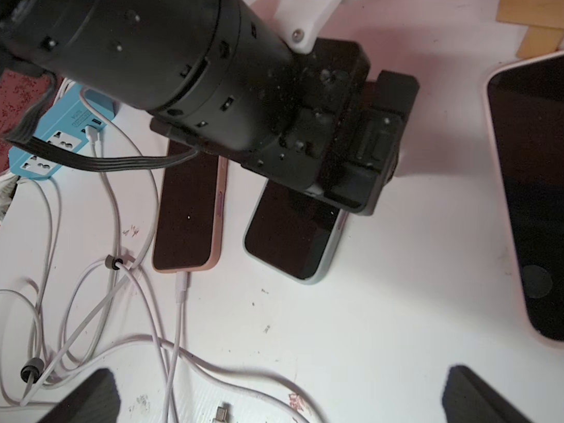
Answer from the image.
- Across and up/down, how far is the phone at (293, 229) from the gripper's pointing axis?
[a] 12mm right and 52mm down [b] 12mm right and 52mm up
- [a]
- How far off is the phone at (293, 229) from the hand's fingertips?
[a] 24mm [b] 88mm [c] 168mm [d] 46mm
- [c]
